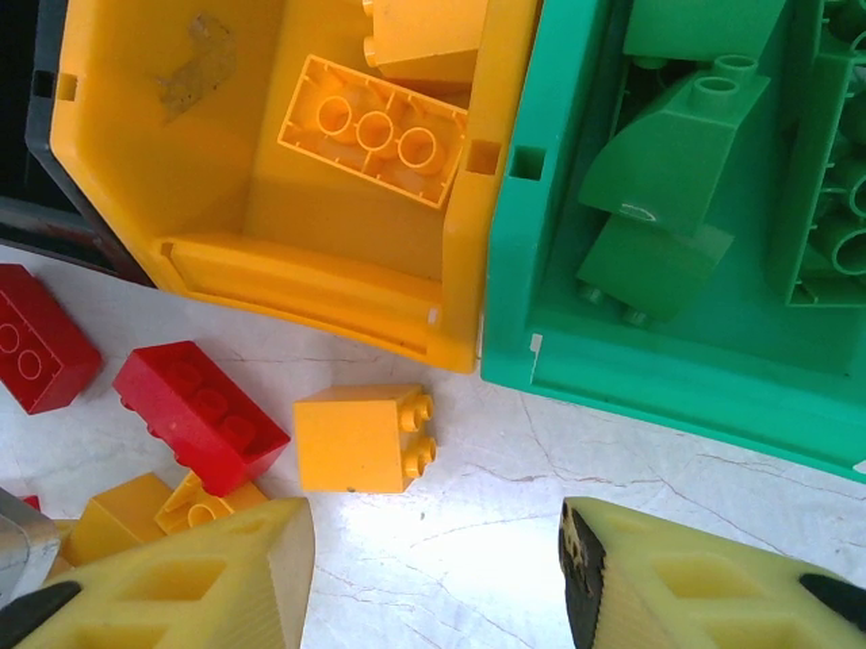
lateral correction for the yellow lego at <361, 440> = Left
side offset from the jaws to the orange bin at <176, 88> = Left by 8.0 cm
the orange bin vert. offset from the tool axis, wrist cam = Up by 6.6 cm
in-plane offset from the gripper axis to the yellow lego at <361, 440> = Left by 2.3 cm, down by 4.0 cm
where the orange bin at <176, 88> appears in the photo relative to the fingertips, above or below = Above
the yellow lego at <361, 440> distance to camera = 17.8 cm
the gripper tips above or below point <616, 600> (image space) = Above
